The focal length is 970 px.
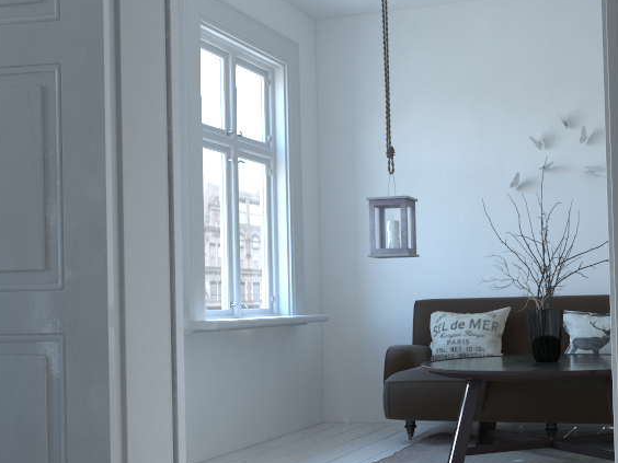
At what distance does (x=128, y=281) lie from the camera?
8.81ft

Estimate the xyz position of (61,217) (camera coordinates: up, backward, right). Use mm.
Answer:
(36, -2644, -650)

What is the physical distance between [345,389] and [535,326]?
2138 mm

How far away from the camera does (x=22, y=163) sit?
2.68m

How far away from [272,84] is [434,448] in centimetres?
253

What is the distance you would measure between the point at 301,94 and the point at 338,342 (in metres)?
1.71

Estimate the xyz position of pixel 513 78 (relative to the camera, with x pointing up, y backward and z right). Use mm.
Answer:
(1002, -6303, 1334)

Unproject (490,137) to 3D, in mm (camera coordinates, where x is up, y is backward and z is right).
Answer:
(620, -6339, 1191)

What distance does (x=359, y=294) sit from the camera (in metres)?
6.65

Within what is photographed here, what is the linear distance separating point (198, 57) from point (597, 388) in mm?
2751

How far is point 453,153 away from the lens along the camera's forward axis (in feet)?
21.1

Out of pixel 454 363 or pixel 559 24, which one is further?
pixel 559 24

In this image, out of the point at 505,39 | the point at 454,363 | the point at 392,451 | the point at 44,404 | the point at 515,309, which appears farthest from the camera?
the point at 505,39

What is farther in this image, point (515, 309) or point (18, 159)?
point (515, 309)

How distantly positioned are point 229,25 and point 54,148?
3094mm

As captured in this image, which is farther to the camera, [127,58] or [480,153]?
[480,153]

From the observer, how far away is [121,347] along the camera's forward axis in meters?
2.66

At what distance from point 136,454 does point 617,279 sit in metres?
1.38

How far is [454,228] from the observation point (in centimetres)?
640

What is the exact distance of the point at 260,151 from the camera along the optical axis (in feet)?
20.0

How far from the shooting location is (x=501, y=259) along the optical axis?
20.6 feet

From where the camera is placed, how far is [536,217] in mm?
6183

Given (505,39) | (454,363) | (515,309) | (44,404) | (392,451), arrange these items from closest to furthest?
(44,404) → (454,363) → (392,451) → (515,309) → (505,39)
